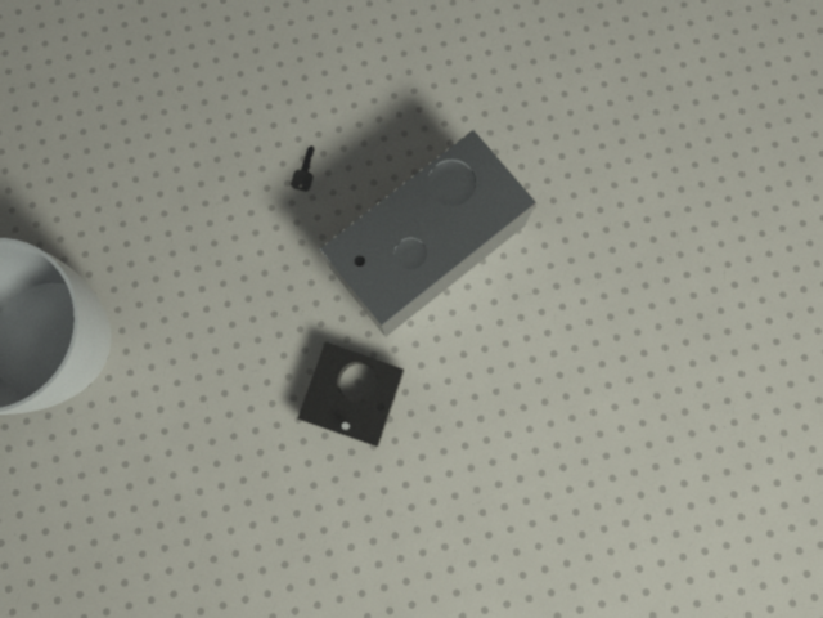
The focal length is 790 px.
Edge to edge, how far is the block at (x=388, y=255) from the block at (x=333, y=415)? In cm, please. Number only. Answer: 2.5
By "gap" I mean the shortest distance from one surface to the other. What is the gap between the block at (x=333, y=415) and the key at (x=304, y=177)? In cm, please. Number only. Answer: 15.7
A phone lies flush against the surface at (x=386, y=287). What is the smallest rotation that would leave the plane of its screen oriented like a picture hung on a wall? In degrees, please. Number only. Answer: 90
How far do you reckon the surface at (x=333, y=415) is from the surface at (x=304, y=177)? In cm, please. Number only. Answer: 24.1
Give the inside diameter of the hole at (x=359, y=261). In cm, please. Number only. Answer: 1.0
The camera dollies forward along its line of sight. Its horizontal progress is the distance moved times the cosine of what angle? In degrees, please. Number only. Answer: 80
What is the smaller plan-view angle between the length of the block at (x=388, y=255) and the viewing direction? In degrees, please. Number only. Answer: 55
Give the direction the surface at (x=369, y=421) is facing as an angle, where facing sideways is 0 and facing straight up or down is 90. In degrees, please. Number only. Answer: 90
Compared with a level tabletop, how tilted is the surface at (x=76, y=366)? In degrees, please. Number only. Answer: 88
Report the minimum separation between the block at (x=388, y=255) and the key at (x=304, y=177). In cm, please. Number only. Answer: 7.6
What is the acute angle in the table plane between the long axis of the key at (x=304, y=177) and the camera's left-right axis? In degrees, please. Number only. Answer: 75
